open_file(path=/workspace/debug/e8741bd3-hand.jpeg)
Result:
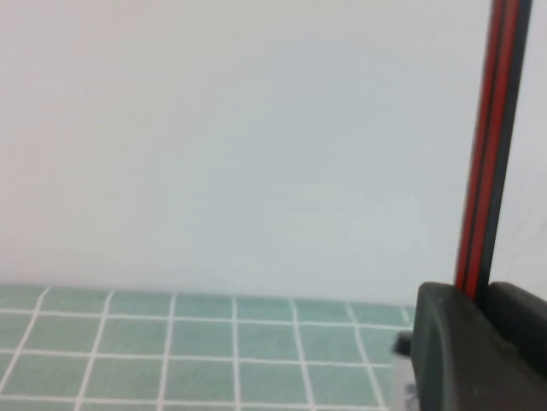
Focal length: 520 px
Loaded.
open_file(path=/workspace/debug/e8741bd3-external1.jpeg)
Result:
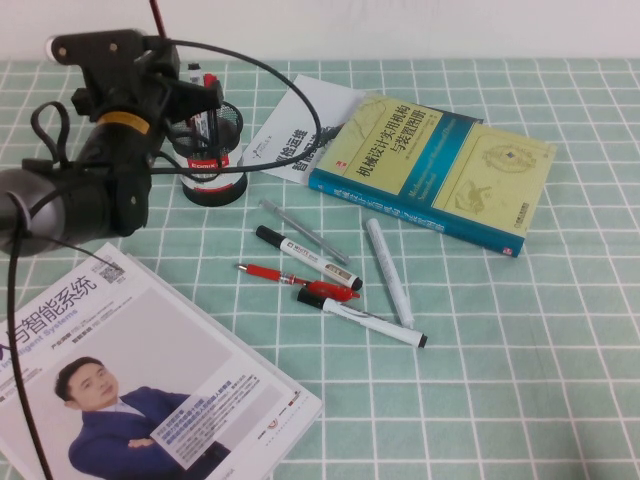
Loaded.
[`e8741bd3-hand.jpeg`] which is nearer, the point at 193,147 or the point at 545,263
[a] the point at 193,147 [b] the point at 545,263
[a]
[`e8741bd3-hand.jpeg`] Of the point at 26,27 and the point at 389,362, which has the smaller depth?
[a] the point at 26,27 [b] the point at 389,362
[a]
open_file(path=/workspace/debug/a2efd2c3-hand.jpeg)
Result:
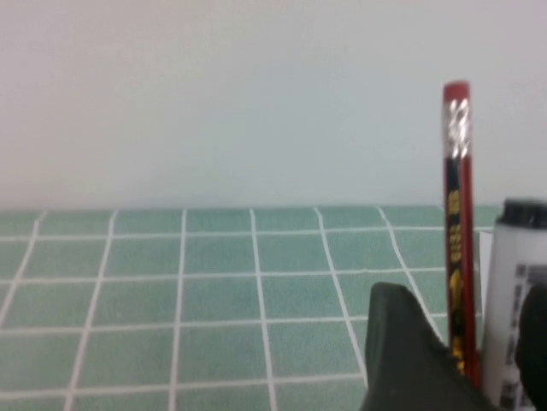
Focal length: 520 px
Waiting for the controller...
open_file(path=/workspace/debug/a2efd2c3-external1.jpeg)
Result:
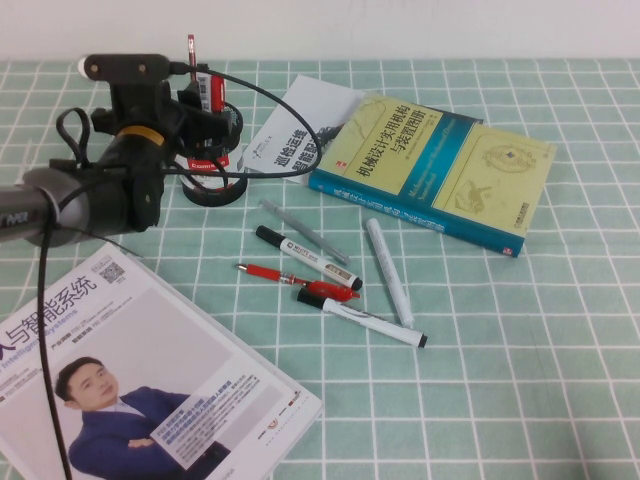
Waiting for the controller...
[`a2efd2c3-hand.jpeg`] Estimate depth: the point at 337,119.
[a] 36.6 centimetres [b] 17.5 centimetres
[a]
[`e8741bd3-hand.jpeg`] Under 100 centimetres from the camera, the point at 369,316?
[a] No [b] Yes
[b]
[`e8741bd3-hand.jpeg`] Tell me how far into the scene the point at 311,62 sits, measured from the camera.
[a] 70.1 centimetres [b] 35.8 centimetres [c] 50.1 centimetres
[b]
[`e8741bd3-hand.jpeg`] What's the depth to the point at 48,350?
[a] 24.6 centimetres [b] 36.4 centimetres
[b]
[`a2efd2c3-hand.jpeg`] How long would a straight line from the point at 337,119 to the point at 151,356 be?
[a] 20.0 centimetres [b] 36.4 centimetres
[a]
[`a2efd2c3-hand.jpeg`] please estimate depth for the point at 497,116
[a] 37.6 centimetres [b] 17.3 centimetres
[a]
